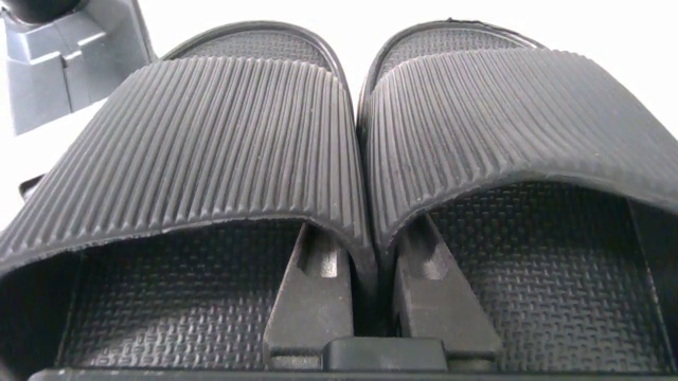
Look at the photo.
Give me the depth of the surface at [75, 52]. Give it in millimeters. 332 millimeters
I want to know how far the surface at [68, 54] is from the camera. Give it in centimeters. 33 centimeters
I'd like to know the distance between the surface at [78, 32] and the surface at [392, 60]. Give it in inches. 14 inches
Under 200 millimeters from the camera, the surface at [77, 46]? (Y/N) N
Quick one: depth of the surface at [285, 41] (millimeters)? 144 millimeters
